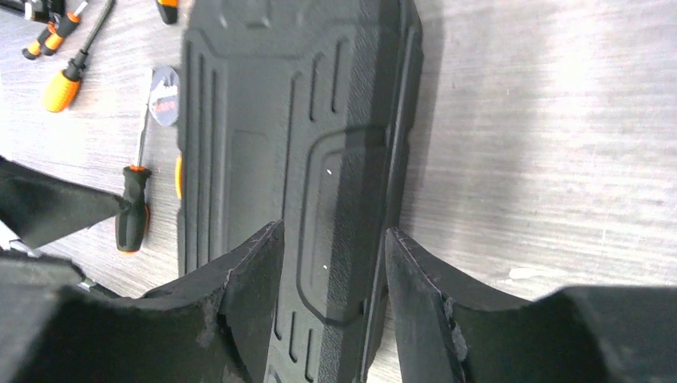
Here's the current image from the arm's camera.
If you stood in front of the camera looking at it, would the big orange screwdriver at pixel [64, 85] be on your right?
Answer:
yes
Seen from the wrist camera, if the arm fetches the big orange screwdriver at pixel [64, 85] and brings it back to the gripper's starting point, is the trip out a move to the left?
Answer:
yes
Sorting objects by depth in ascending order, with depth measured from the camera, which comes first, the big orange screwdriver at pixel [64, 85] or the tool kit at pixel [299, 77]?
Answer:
the tool kit
